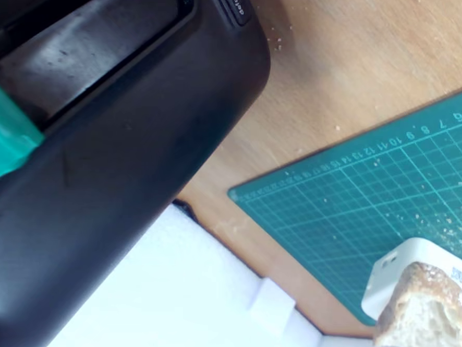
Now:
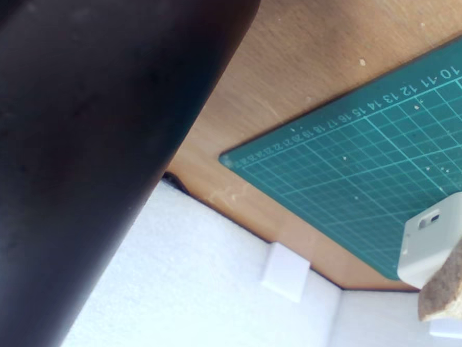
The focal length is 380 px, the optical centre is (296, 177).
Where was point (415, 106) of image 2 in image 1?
[375, 163]
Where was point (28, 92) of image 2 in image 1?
[135, 114]
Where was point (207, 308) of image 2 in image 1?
[197, 325]
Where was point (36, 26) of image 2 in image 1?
[144, 84]
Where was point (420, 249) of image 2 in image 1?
[380, 284]
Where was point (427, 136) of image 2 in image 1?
[385, 188]
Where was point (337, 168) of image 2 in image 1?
[320, 209]
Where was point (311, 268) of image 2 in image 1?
[296, 308]
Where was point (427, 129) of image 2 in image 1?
[384, 182]
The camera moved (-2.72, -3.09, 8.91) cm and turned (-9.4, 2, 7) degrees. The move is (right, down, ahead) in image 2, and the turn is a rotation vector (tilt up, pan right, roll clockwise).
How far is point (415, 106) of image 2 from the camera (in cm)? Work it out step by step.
Match in image 1: (375, 163)
Lens distortion: small
Corrected for the turn = (375, 163) rotated by (9.4, -2, -7) degrees = (357, 91)
Disparity in x = 357 - 415 = -58 px
Pixels from centre = 357 - 296 = 61 px
Depth = (focal length * move right - pixels from centre * move ahead) / disparity = (380 * (-2.72) - 61 * 8.91) / (-58) = (-1033.6 - 543.51) / (-58) = -1577.11 / (-58) = 27.2 cm
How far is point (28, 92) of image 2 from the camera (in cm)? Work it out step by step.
Match in image 1: (135, 114)
Lens distortion: small
Corrected for the turn = (135, 114) rotated by (9.4, -2, -7) degrees = (102, 69)
Disparity in x = 102 - 28 = 74 px
Pixels from centre = 102 - 296 = -194 px
Depth = (focal length * move right - pixels from centre * move ahead) / disparity = (380 * (-2.72) - (-194) * 8.91) / 74 = (-1033.6 - (-1728.54)) / 74 = 694.94 / 74 = 9.4 cm
